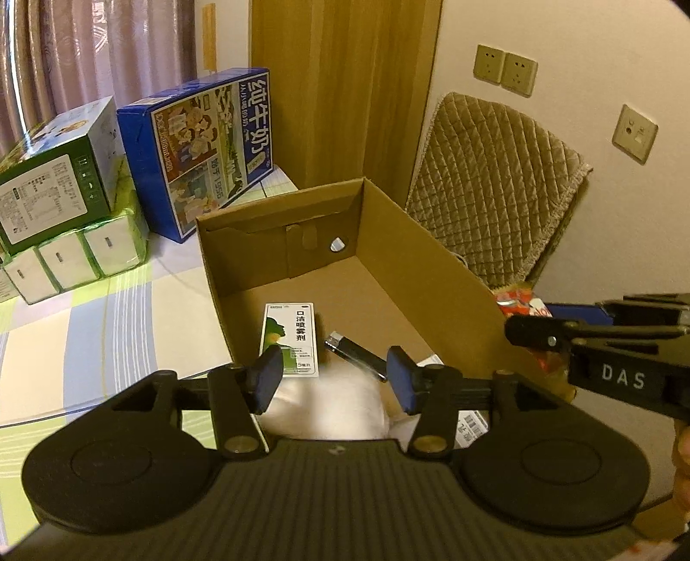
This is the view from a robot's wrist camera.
Measure how far the surface at 235,269 and the surface at 300,253 are from each other. 8.6 centimeters.
Measure how far the surface at 518,156 and the surface at 509,276 are from each other. 26.7 centimeters.
Measure how far the surface at 175,77 and the surface at 478,312 are from each other. 140.0 centimeters.
Tell me whether the surface at 509,276 is closer to the camera than the surface at 175,77. Yes.
